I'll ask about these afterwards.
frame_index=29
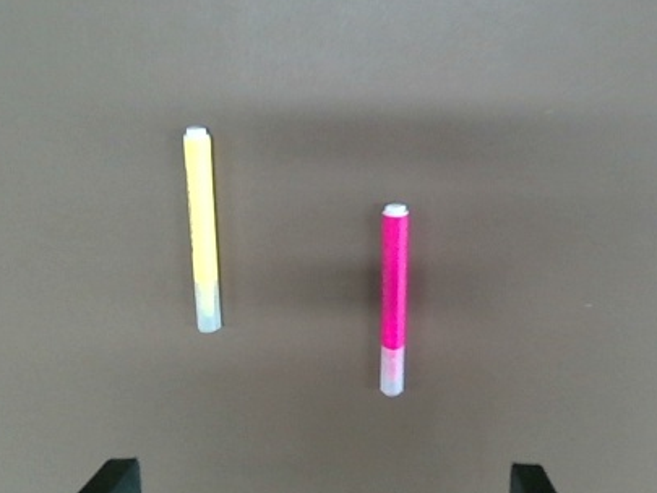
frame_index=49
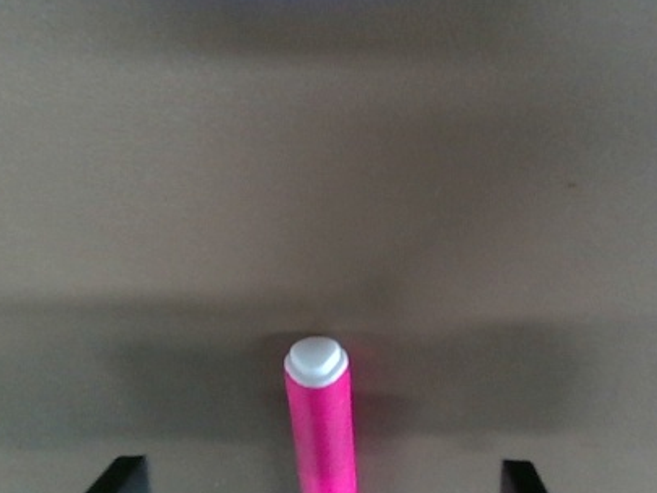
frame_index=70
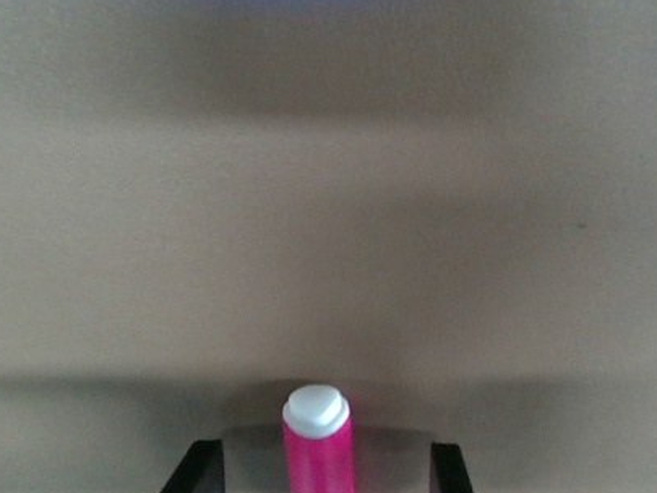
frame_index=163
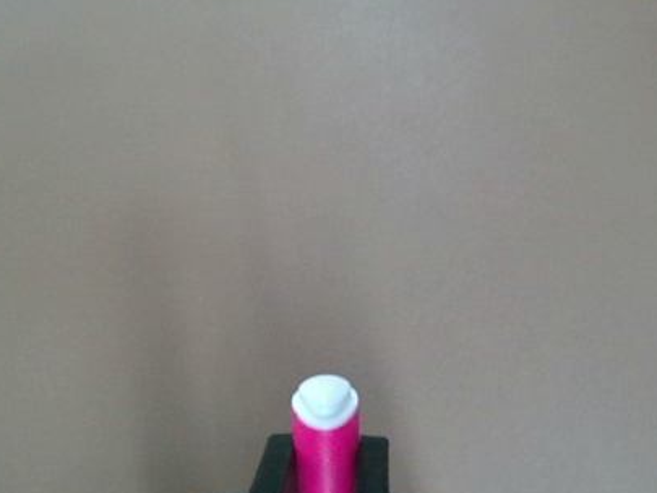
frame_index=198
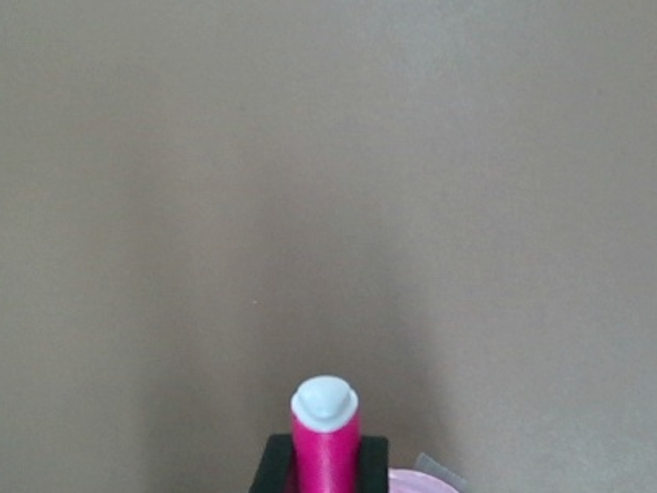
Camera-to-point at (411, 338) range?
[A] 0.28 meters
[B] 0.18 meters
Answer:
A
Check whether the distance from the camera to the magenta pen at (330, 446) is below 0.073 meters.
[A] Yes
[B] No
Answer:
B
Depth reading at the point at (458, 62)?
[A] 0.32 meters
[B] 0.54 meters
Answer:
A
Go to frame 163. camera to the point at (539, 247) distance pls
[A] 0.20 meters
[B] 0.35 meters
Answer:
B
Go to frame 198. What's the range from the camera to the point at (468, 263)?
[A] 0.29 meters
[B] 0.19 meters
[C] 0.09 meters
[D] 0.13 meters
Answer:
A
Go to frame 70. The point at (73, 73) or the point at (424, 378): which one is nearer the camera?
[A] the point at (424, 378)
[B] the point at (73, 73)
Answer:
B
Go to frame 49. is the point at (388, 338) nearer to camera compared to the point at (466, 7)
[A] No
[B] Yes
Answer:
A
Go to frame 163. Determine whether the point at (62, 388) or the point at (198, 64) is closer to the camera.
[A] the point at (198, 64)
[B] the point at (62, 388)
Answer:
B
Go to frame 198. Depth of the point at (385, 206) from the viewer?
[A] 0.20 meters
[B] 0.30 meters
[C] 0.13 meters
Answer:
B
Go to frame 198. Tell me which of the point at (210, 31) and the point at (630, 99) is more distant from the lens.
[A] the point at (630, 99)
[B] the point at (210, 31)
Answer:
B
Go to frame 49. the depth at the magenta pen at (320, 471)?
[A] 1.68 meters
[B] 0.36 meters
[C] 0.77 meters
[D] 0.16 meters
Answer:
D
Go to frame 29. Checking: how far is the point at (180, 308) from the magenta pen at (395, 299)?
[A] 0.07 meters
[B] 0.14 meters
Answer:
B
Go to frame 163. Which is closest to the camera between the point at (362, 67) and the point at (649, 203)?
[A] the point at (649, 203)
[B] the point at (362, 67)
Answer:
A
